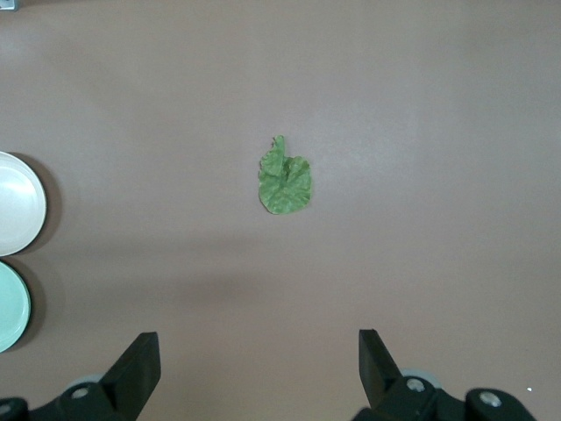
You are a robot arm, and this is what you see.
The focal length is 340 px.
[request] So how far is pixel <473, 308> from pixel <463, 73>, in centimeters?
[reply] Approximately 45.6 cm.
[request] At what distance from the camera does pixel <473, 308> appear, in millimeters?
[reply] It's 666 mm away.
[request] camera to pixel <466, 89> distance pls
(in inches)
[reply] Looks like 25.1 in.
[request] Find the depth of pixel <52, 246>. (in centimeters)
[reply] Around 65.4 cm.
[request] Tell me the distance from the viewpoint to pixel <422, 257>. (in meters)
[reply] It's about 0.659 m away.
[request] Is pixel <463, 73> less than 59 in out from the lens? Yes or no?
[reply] yes
